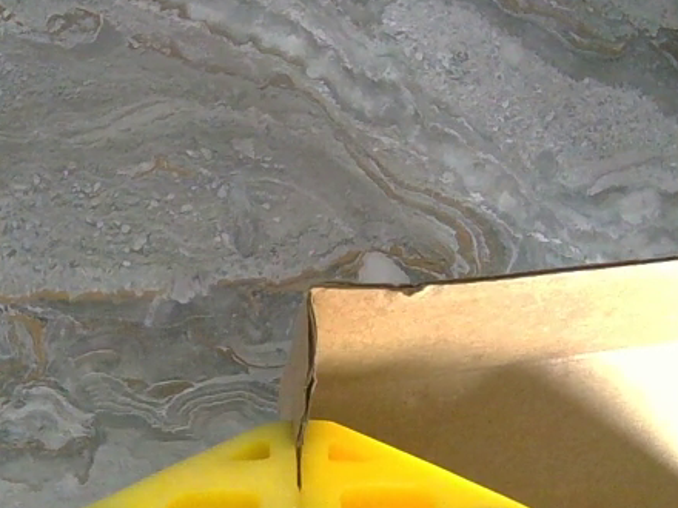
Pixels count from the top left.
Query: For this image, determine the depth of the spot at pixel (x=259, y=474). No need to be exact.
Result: approx. 7 centimetres
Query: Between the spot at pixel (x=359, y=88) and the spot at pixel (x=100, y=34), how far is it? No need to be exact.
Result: approx. 11 centimetres
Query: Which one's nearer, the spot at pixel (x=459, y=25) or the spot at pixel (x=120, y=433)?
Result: the spot at pixel (x=120, y=433)
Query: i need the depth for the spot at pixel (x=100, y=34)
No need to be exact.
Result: approx. 24 centimetres
